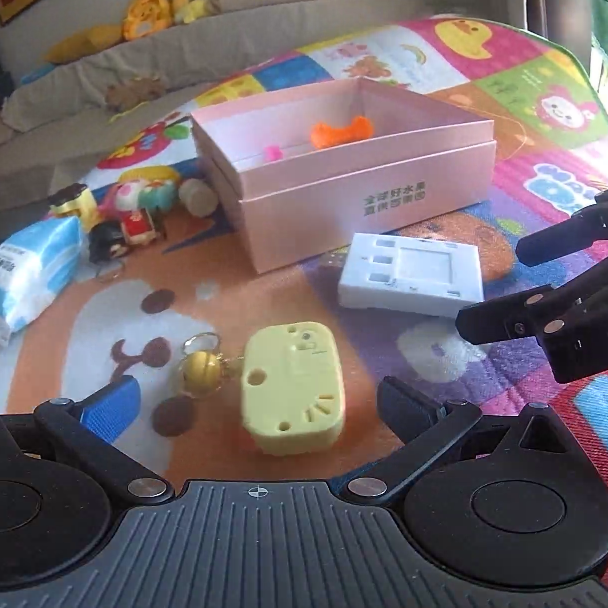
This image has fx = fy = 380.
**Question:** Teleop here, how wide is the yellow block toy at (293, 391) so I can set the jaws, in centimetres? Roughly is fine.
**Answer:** about 4 centimetres

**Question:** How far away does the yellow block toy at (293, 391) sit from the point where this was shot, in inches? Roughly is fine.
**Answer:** about 5 inches

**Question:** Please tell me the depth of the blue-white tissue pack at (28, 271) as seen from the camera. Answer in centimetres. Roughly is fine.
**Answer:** about 23 centimetres

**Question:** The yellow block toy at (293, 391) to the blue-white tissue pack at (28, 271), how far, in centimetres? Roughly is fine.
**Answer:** about 20 centimetres

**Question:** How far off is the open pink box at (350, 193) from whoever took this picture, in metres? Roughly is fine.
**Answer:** about 0.22 metres

